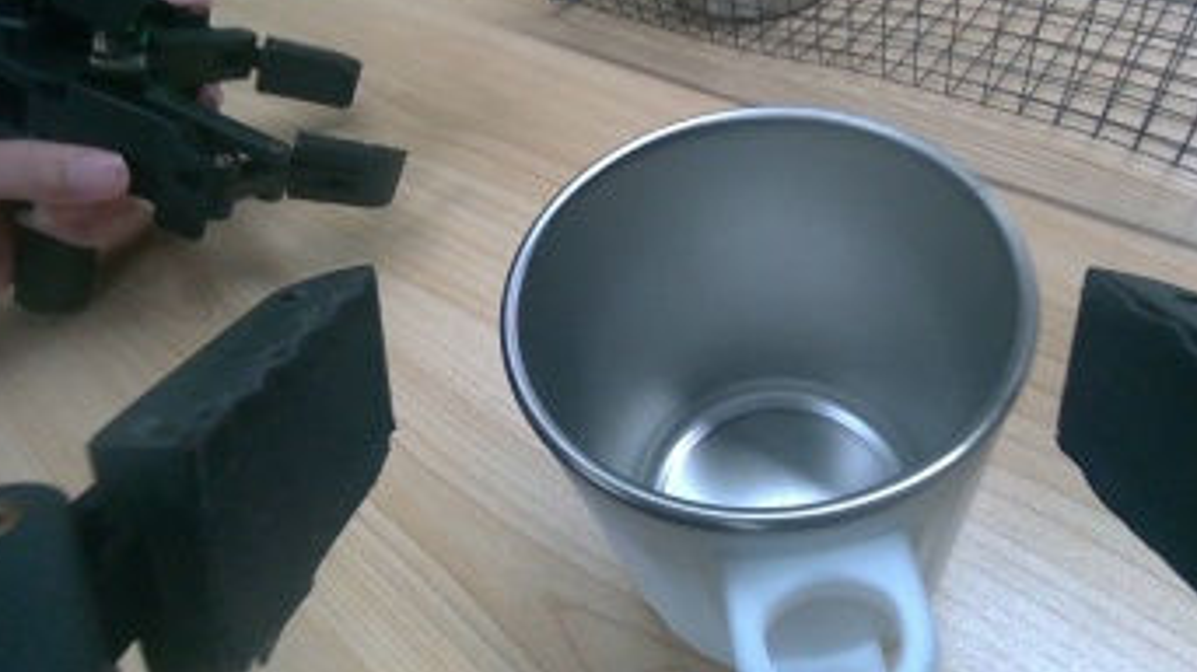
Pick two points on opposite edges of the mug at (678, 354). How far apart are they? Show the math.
Actual size ≈ 8.0 cm
Opposite edges: (504, 299), (984, 453)
Apparent size = √((984 − 504)² + (453 − 299)²) = 504 px
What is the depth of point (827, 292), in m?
0.18
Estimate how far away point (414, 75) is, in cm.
37.6
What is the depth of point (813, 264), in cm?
17.8
